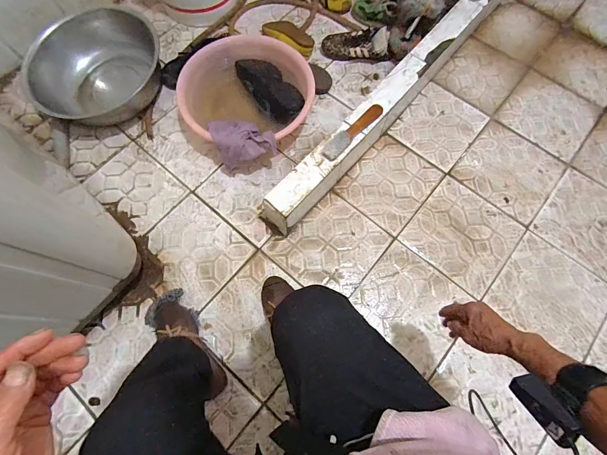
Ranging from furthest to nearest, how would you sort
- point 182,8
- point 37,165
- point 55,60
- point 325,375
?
point 182,8
point 55,60
point 37,165
point 325,375

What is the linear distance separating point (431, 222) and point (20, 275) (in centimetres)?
86.3

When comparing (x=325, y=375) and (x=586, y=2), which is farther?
(x=586, y=2)

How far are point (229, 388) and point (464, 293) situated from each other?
600 millimetres

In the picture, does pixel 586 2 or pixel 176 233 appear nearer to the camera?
pixel 176 233

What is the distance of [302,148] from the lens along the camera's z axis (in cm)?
93.4

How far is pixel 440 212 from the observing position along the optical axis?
863 mm

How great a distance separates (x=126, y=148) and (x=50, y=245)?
1.577 ft

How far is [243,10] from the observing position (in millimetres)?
1067

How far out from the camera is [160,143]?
93.0cm

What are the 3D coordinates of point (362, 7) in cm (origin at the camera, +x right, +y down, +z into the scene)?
(19.0, -71.1, 103.3)

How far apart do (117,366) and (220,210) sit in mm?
436

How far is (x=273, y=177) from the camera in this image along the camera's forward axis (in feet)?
2.982

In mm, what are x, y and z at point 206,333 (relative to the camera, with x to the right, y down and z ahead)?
(-229, 250, 776)

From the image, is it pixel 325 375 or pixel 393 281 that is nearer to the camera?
pixel 325 375

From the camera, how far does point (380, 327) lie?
2.554 feet

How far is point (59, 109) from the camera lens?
3.051 feet

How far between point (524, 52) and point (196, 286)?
1198 millimetres

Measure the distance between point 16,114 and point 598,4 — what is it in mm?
1860

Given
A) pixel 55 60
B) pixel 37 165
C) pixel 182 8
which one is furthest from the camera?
pixel 182 8

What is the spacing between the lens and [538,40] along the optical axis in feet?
3.317

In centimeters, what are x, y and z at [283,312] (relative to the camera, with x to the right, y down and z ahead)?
(-2.7, 11.5, 44.2)

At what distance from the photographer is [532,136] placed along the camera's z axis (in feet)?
3.028
